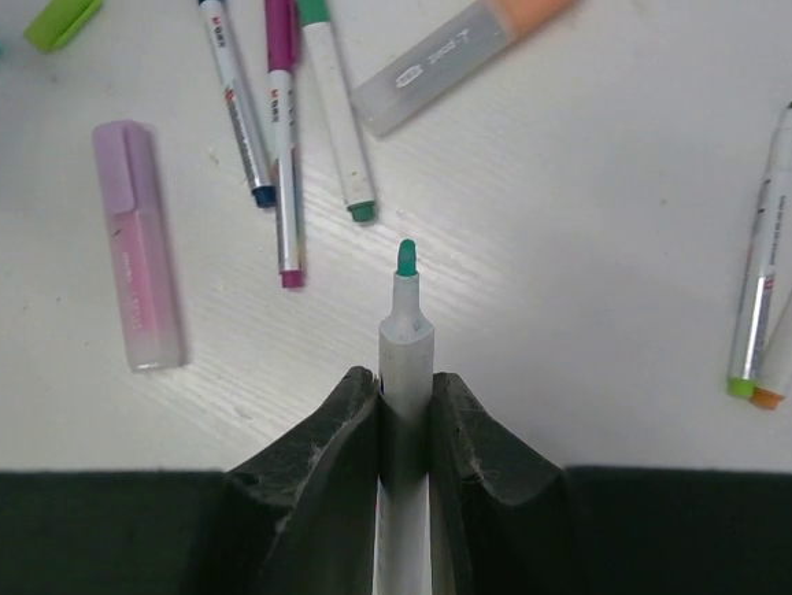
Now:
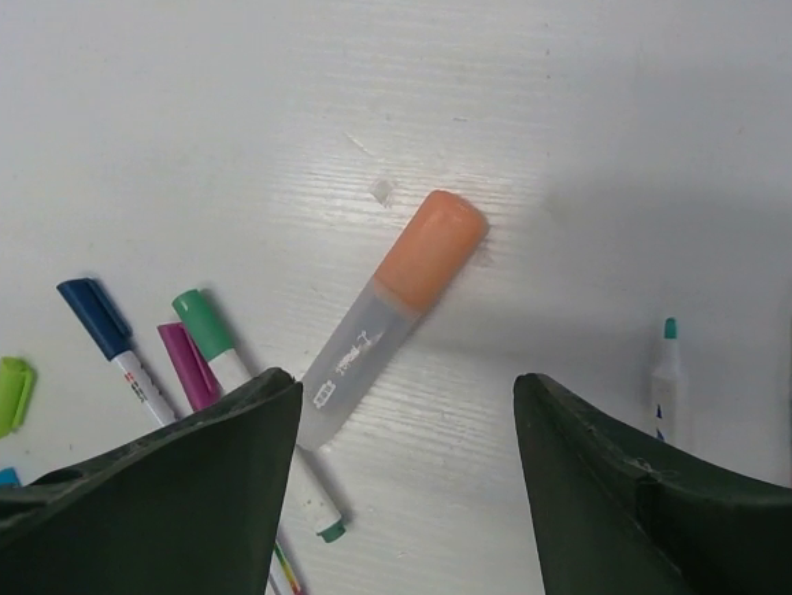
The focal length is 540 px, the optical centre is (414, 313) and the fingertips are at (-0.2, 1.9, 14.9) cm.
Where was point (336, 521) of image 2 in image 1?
[370, 200]
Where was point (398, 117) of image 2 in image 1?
out of view
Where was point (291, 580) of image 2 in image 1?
[299, 252]
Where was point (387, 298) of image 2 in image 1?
[496, 10]
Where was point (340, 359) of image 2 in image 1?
[435, 50]
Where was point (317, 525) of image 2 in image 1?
[353, 196]
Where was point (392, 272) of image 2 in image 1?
out of view
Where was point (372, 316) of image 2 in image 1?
[477, 22]
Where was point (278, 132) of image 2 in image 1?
out of view
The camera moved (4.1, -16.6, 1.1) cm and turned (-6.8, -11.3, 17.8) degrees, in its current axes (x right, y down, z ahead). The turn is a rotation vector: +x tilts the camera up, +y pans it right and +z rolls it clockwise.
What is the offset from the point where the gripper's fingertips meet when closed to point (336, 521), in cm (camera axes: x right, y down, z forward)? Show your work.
Match in image 1: (370, 200)
Lens distortion: small
With the camera's turn undone = (370, 200) rotated by (6.8, 11.3, -17.8) degrees = (432, 135)
Disparity in y = 135 - 521 = -386 px
Pixels from centre = 135 - 313 = -178 px
Depth = (focal length * move down - pixels from centre * move ahead) / disparity = (540 * (-16.6) - (-178) * 1.1) / (-386) = (-8964 - (-195.8)) / (-386) = -8768.2 / (-386) = 22.7 cm
Right of the camera = (x - centre x) * depth / focal length = (336 - 414) * 22.7 / 540 = -3.3 cm
Down from the camera = (y - centre y) * depth / focal length = (521 - 313) * 22.7 / 540 = 8.7 cm
From the fingertips = (right, down, depth) - fingertips = (-3.3, 8.7, 22.7) - (-0.2, 1.9, 14.9) = (-3.1, 6.8, 7.8) cm
Would the fingertips close on that exact spot? no
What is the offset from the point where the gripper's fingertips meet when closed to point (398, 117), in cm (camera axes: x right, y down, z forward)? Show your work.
Match in image 1: out of view, so can't triangulate
Depth ≈ 20.4 cm
Right of the camera = (x - centre x) * depth / focal length = (398 - 414) * 20.4 / 540 = -0.6 cm
Down from the camera = (y - centre y) * depth / focal length = (117 - 313) * 20.4 / 540 = -7.4 cm
From the fingertips = (right, down, depth) - fingertips = (-0.6, -7.4, 20.4) - (-0.2, 1.9, 14.9) = (-0.4, -9.3, 5.5) cm
Would the fingertips close on that exact spot? no
